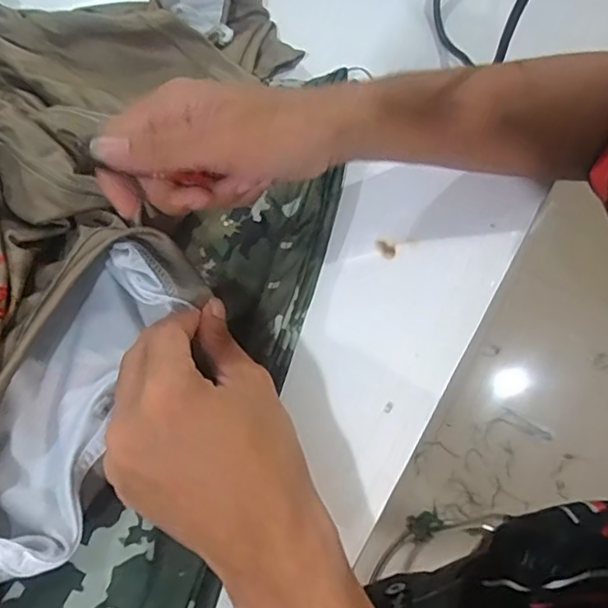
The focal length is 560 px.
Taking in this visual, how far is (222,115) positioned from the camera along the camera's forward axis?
27.1cm

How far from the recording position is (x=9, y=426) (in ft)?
0.982

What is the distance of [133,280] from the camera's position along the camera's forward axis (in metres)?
0.320

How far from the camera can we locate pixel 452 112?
1.048ft

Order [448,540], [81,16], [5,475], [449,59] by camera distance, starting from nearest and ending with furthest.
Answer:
[5,475] < [81,16] < [449,59] < [448,540]

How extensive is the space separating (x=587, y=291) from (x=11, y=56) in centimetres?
116.0

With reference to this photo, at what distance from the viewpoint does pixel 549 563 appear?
1.461 ft

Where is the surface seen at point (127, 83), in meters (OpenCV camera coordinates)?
(-0.139, -0.175, 0.423)

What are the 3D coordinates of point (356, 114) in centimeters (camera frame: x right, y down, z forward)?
(2.9, -10.5, 29.8)

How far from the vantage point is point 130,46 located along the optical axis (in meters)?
0.417

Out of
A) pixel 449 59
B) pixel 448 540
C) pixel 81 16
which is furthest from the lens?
pixel 448 540

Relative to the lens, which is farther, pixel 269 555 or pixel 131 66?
pixel 131 66

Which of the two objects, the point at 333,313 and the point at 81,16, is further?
the point at 81,16

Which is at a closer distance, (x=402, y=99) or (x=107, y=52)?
(x=402, y=99)

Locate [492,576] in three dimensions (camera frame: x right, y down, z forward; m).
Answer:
(0.150, 0.215, 0.464)

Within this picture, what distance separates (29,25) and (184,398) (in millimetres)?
353

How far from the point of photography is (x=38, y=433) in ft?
0.999

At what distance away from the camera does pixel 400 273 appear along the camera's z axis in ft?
1.202

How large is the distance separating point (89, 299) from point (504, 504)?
3.164 feet

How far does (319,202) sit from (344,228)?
0.028m

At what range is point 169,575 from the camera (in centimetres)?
27.5

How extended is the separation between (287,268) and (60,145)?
0.511 ft

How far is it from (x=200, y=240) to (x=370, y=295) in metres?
0.118
